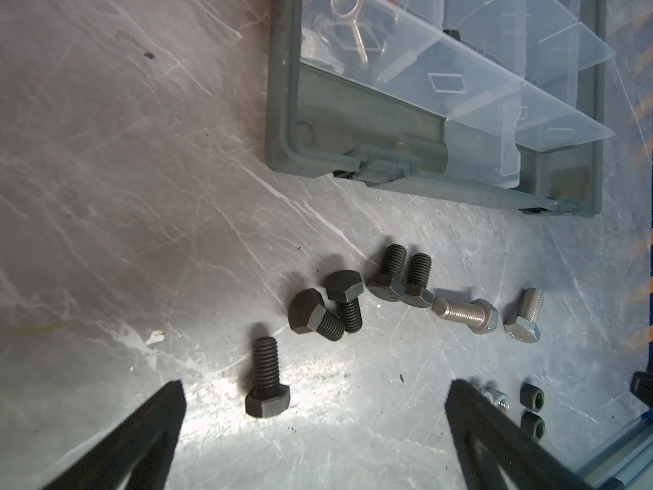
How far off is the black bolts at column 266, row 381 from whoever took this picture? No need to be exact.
It's roughly 14 cm from the lens.
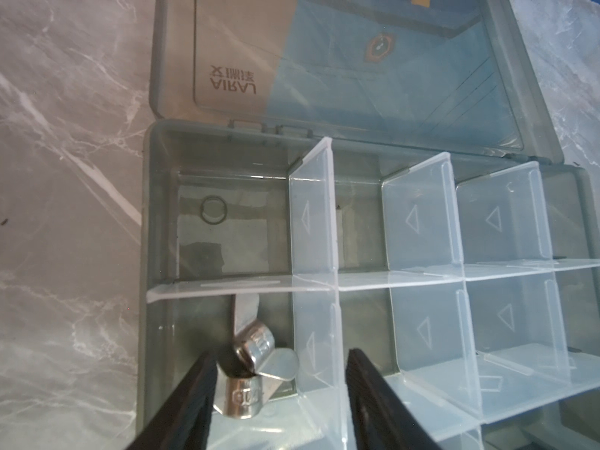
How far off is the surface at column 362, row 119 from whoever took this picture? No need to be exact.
It's roughly 20 cm from the lens.
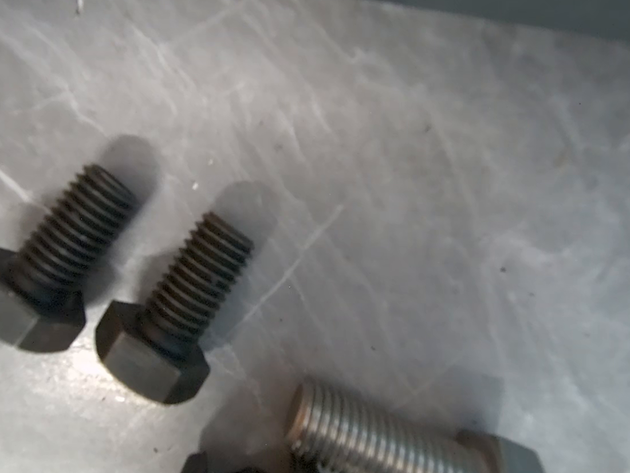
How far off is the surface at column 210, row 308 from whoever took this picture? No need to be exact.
It's roughly 7 cm from the lens.
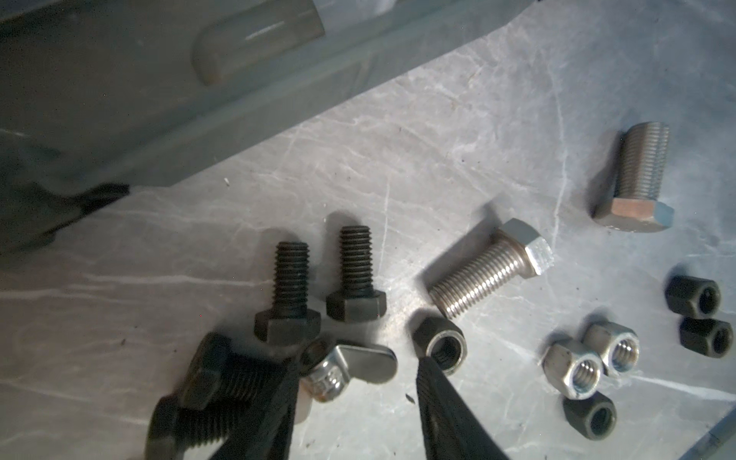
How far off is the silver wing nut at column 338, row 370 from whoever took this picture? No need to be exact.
It's roughly 10 cm from the lens.
